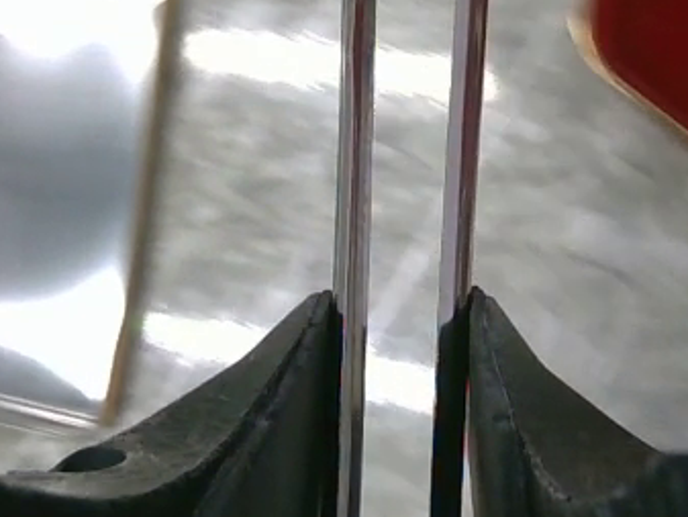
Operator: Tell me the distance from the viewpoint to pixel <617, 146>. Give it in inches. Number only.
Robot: 10.5
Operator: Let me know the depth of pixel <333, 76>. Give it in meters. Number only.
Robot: 0.296
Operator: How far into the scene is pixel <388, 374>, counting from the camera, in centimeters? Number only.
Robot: 29.6
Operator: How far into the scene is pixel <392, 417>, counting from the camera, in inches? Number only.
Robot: 11.7
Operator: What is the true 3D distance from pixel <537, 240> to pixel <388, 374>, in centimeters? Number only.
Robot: 7.3
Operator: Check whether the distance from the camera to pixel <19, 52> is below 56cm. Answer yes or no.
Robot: Yes
